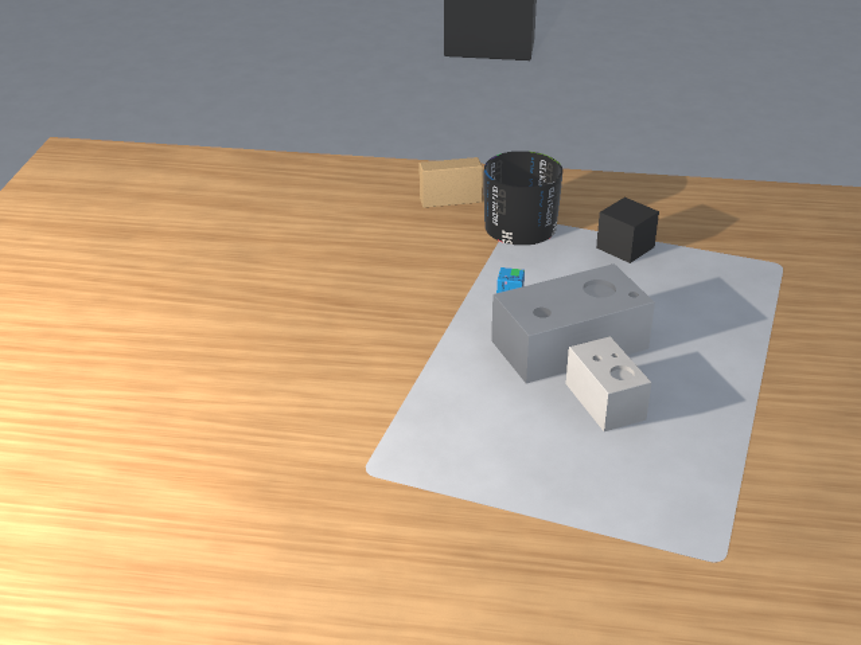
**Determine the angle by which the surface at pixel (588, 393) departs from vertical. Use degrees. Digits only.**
0

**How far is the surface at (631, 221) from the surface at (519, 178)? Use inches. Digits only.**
6

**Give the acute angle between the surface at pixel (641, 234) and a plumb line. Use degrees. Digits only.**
0

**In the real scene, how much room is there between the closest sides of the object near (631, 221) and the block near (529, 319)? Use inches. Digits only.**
3

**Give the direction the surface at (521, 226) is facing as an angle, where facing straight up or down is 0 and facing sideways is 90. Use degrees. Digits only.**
87

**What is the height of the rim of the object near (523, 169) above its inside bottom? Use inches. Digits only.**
2

